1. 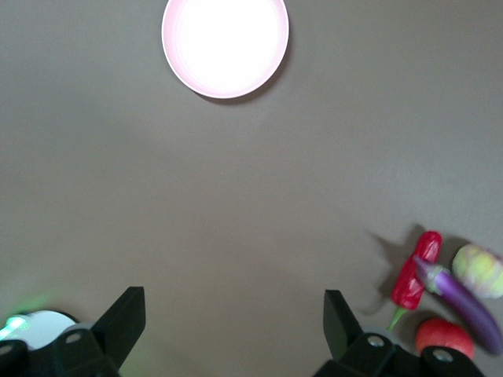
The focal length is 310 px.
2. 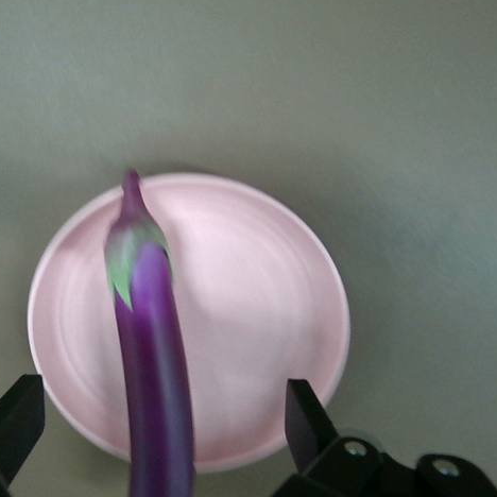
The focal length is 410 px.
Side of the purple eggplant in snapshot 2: left.
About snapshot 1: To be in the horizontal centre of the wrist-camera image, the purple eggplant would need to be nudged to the left.
